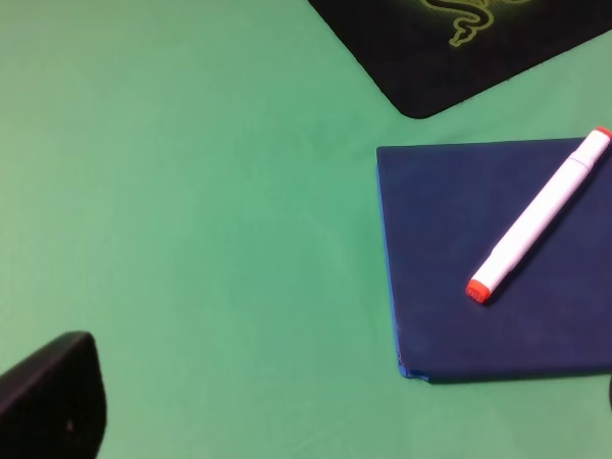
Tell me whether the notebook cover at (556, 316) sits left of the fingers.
No.
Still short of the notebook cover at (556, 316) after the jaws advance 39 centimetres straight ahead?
No.
